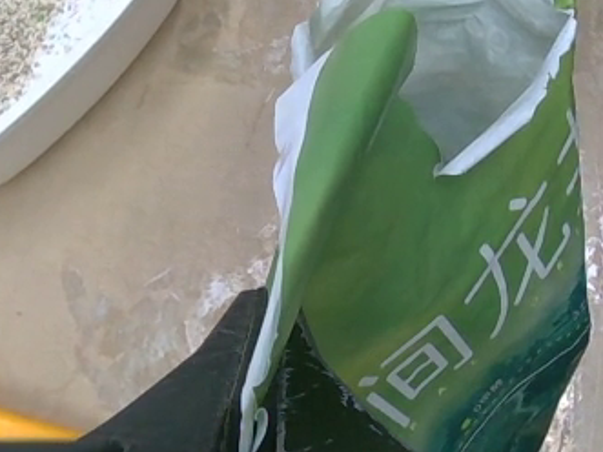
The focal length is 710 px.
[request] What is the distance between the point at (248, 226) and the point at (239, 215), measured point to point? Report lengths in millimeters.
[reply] It's about 9 millimeters.
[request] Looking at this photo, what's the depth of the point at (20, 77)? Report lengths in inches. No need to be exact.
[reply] It's roughly 19 inches from the lens.
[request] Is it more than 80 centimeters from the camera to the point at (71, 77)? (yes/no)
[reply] no
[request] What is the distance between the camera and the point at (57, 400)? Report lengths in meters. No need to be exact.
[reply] The camera is 0.41 meters from the point at (57, 400).
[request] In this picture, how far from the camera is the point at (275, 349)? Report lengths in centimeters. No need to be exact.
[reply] Close to 10 centimeters.
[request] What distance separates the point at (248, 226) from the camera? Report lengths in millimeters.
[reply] About 430 millimeters from the camera.
